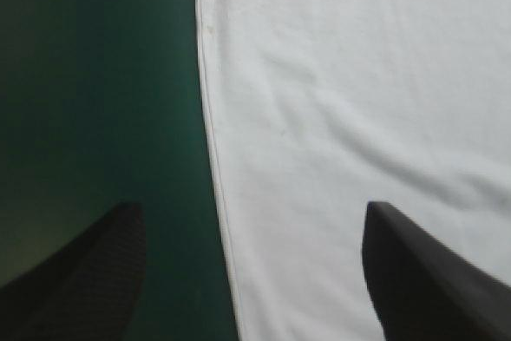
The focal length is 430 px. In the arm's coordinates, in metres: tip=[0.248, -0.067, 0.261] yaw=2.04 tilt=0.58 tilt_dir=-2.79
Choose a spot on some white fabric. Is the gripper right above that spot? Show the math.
White fabric: pixel (367, 57)
Where the gripper would land: (237, 220)
Offset right in the image: about 0.102 m
Offset up in the image: about 0.119 m
Image right, in the arm's axes = (cos(yaw), sin(yaw)) = (cos(2.04), sin(2.04)) = (-0.452, 0.892)
Image up, in the arm's axes = (-sin(yaw), cos(yaw)) = (-0.892, -0.452)
Move = offset right * image right + offset up * image up = 0.102 * (-0.452, 0.892) + 0.119 * (-0.892, -0.452) = (-0.152, 0.037) m
Goal = tip + move = (0.248, -0.067) + (-0.152, 0.037) = (0.096, -0.030) m
Distance to move = sqrt((-0.152)^2 + 0.037^2) = 0.156 m
Lined up (within 0.02 m)? 0.156 >= 0.02, so no
